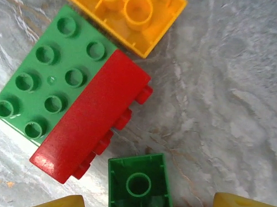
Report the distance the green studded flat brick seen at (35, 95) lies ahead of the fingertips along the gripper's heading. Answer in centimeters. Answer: 2.9 cm.
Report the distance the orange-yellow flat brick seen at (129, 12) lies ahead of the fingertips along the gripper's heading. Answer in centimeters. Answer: 4.1 cm.
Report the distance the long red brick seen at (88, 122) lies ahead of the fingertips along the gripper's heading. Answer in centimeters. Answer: 1.6 cm.
